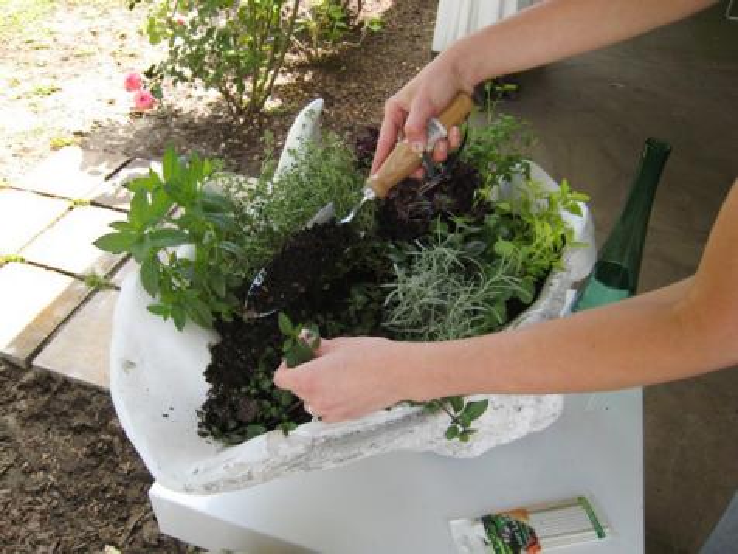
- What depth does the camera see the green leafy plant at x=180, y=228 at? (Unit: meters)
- ~0.991 meters.
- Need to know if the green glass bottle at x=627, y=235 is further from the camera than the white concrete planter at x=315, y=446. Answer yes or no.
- Yes.
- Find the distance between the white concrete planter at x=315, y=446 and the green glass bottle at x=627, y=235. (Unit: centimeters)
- ~47.6 centimeters.
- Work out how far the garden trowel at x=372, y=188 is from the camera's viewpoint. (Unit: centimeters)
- ~103.9 centimeters.
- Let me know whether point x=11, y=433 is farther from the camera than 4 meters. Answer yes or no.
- No.
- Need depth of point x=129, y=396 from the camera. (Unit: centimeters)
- ~91.9 centimeters.
